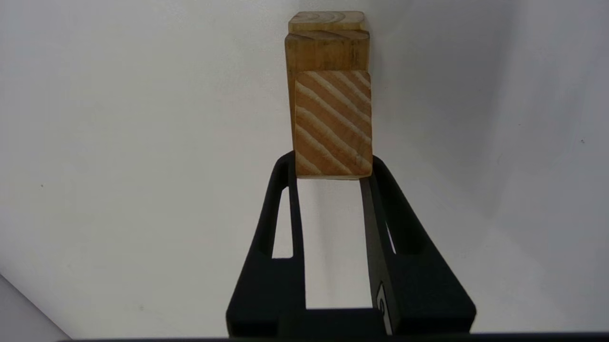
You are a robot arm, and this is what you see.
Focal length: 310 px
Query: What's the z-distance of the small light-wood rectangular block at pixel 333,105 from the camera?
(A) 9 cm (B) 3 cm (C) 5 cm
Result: A
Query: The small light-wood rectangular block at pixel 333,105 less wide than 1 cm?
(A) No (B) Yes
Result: A
